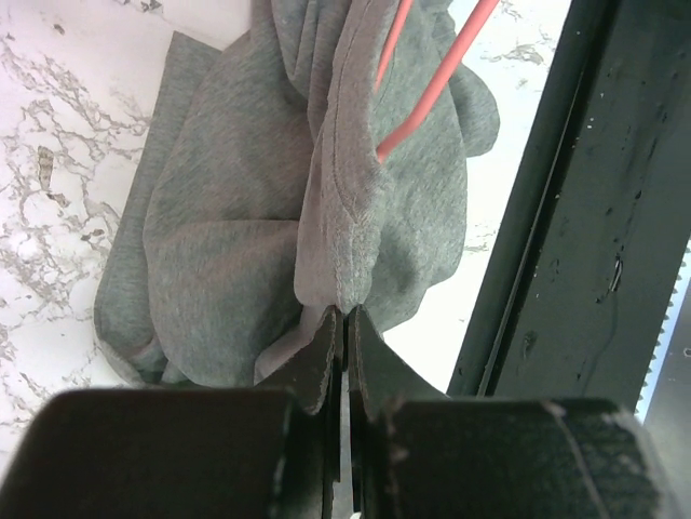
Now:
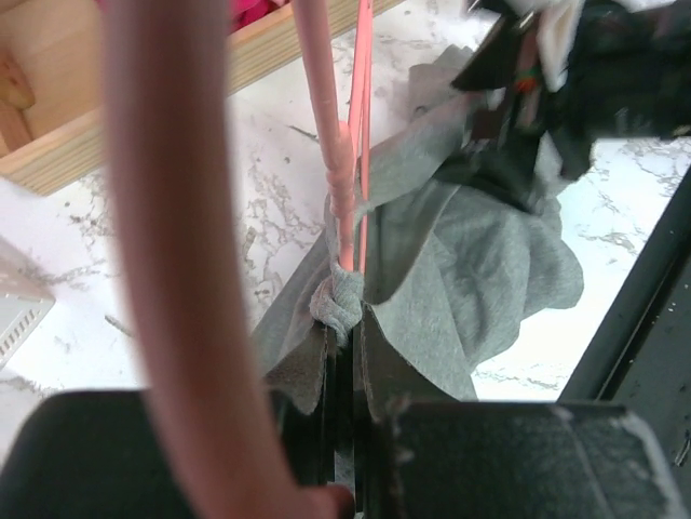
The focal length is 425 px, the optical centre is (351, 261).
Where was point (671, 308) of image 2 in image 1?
[589, 125]
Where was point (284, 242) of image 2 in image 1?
[100, 157]
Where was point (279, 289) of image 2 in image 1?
[116, 224]
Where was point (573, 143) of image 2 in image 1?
moved
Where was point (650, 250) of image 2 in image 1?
[560, 60]
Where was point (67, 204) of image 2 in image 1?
out of view
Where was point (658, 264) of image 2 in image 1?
[570, 75]
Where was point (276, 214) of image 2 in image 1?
[74, 118]
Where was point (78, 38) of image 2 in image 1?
out of view
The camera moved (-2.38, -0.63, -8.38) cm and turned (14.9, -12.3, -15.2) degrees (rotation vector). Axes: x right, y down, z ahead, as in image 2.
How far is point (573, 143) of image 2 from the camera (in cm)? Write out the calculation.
In image 1: it moved, so can't triangulate
Depth by eye ≈ 21.7 cm
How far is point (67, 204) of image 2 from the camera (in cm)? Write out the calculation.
In image 1: out of view, so can't triangulate
Depth by eye ≈ 40.6 cm
